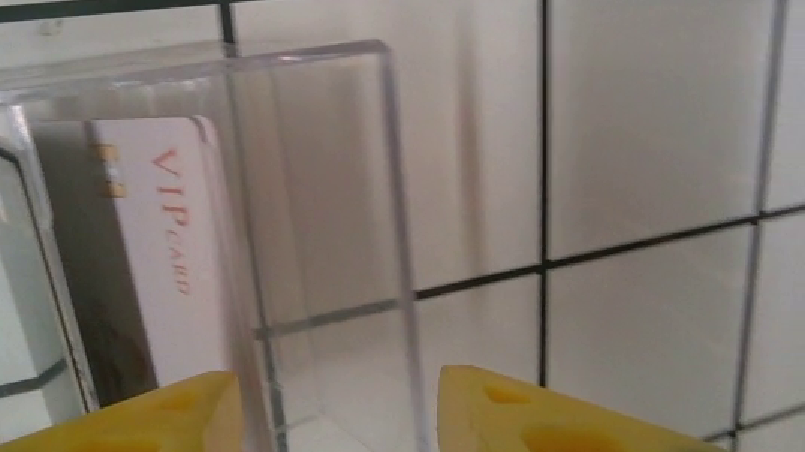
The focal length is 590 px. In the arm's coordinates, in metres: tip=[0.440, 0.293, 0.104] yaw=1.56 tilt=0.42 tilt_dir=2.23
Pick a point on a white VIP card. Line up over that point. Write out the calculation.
White VIP card: at (169, 249)
Going straight down, the gripper lands at: (238, 241)
Error right in the picture: about -0.021 m
Error up in the picture: about 0.015 m
Picture right, in the arm's axes = (cos(yaw), sin(yaw)) = (cos(1.56), sin(1.56)) = (0.011, 1.000)
Picture up, in the arm's axes = (-sin(yaw), cos(yaw)) = (-1.000, 0.011)
Move = error right * picture right + error up * picture up = -0.021 * (0.011, 1.000) + 0.015 * (-1.000, 0.011) = (-0.015, -0.021) m
Goal = tip + move = (0.440, 0.293) + (-0.015, -0.021) = (0.425, 0.272) m
Length of the move = sqrt((-0.015)^2 + (-0.021)^2) = 0.026 m
Lined up to begin with (within 0.02 m)? 0.026 >= 0.02, so no
